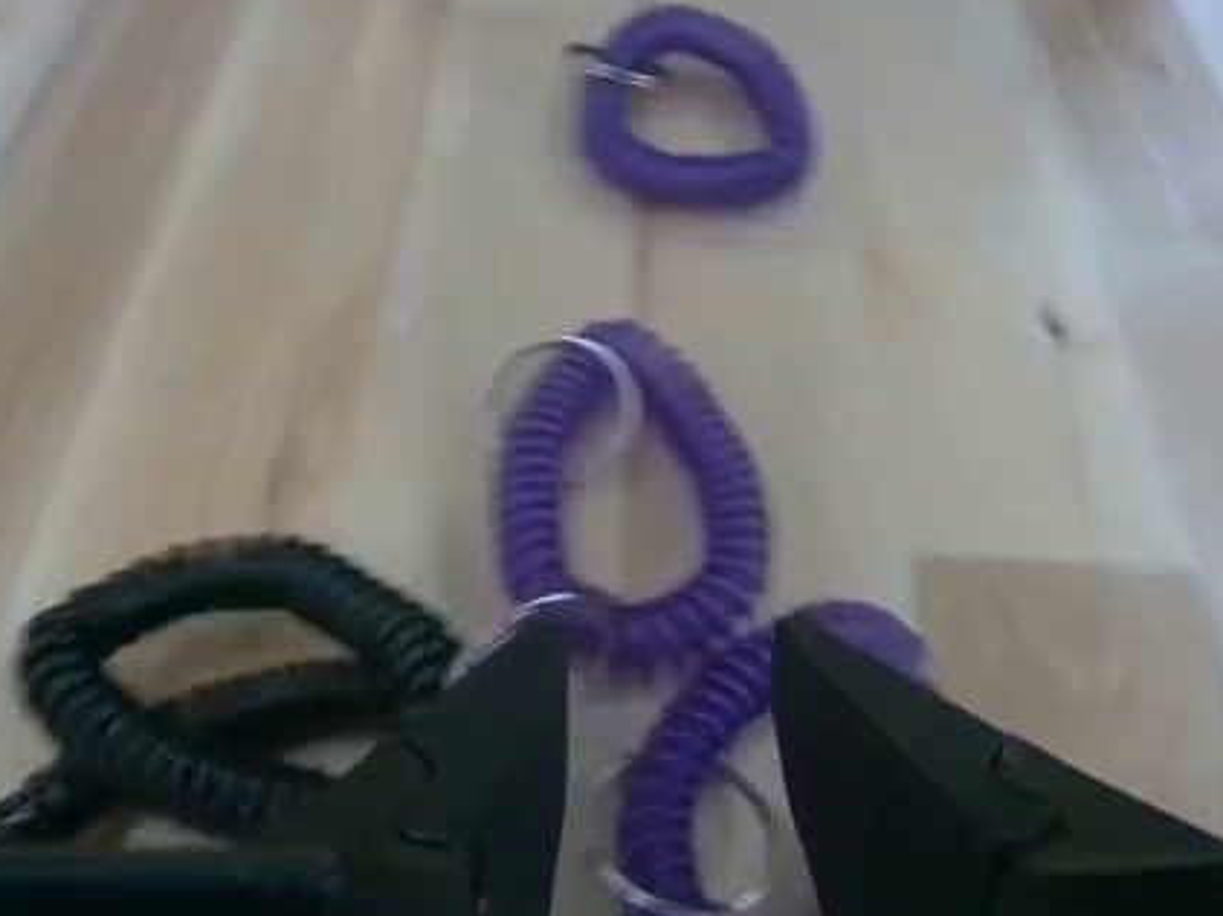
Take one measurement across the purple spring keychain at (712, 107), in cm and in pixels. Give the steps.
Physical size ≈ 4.5 cm
Endpoints: (583, 107), (807, 107)
Apparent size = 807 − 583 = 224 px
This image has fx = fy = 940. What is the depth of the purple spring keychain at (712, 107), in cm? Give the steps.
Depth = focal length × physical size ÷ apparent size = 940 × 4.5 ÷ 224 = 18.9 cm
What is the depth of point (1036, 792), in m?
0.066
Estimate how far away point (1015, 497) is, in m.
0.150
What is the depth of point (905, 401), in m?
0.159
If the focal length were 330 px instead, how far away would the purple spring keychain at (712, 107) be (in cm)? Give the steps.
Depth = focal length × physical size ÷ apparent size = 330 × 4.5 ÷ 224 = 6.6 cm
